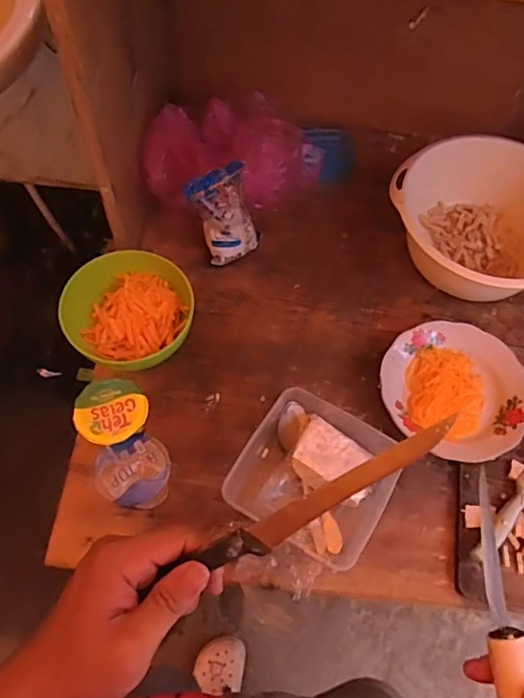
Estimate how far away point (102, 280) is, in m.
0.634
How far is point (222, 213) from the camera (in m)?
0.686
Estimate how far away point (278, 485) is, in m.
0.589
